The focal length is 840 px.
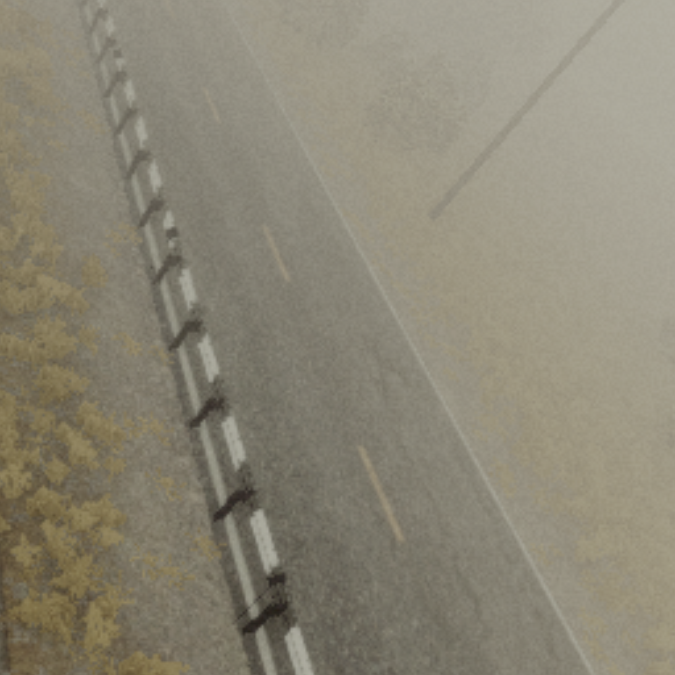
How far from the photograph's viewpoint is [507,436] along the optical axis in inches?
859

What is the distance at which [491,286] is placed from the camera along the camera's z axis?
28173mm

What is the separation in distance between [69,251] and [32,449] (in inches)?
221

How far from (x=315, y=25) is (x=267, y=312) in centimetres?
2344

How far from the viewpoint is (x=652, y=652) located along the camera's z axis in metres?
18.5

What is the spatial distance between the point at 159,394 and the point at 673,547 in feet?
45.8

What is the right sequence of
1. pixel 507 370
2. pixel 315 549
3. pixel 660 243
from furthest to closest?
pixel 660 243 → pixel 507 370 → pixel 315 549

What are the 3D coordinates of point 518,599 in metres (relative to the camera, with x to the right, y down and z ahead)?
(3.21, 4.93, 16.58)

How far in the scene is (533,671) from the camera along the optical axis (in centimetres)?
1525

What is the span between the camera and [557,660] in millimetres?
15943

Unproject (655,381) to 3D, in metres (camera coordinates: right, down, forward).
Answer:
(9.92, 1.51, 30.17)

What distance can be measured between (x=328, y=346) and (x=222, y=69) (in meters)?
14.1

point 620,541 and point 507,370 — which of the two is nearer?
point 620,541

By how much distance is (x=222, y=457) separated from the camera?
14512 mm

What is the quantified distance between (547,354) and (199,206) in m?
11.7

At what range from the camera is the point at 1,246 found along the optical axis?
1536 centimetres

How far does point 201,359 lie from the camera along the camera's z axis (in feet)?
53.2

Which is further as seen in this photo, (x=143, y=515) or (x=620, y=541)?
(x=620, y=541)

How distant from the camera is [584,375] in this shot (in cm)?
2707

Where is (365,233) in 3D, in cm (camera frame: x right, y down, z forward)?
(61, -306, 2605)

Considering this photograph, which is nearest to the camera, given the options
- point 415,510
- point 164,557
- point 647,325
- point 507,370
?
point 164,557

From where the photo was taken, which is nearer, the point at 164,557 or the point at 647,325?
the point at 164,557
